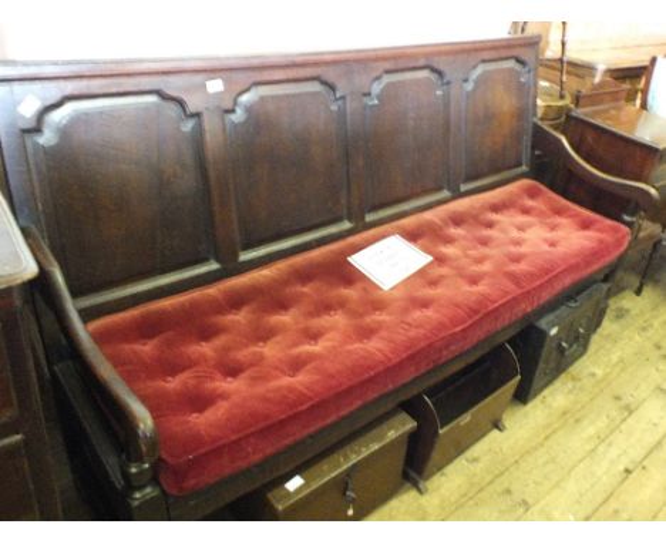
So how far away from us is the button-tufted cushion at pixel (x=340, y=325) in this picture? 211.6 cm
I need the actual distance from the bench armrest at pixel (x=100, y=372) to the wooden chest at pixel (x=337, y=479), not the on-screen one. 64.2 cm
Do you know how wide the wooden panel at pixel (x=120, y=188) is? 39.4 cm
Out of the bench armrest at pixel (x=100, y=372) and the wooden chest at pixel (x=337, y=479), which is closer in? the bench armrest
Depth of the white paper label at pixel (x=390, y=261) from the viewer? 239.5 cm
